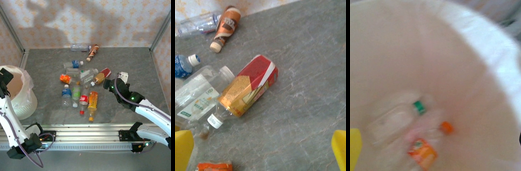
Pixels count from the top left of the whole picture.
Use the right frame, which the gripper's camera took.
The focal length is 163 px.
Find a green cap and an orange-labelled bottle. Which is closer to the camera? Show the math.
Green cap: at (419, 107), depth ≈ 38.9 cm
Orange-labelled bottle: at (422, 152), depth ≈ 34.3 cm
Depths: 34.3 < 38.9
Closer to the camera: orange-labelled bottle
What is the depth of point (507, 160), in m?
0.195
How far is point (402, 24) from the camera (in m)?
0.190
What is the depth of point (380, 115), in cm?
36.0
